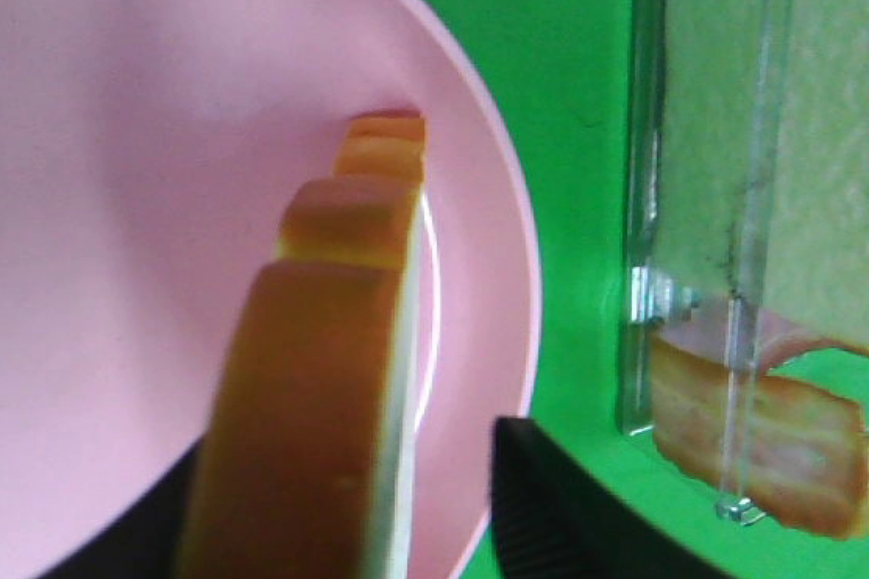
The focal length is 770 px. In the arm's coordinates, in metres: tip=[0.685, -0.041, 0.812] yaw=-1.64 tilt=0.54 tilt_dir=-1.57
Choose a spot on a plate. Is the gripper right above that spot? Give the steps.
Plate: at (108, 105)
Where the gripper would land: (197, 318)
Error right in the image ≈ -0.016 m
Error up in the image ≈ 0.049 m
Image right, in the arm's axes = (cos(yaw), sin(yaw)) = (cos(-1.64), sin(-1.64)) = (-0.069, -0.998)
Image up, in the arm's axes = (-sin(yaw), cos(yaw)) = (0.998, -0.069)
Move = error right × image right + error up × image up = -0.016 × (-0.069, -0.998) + 0.049 × (0.998, -0.069) = (0.050, 0.013) m
Target = tip + move = (0.685, -0.041) + (0.050, 0.013) = (0.735, -0.028) m
Length of the move = √(0.050² + 0.013²) = 0.052 m
Lined up (within 0.02 m)? 0.052 ≥ 0.02, so no
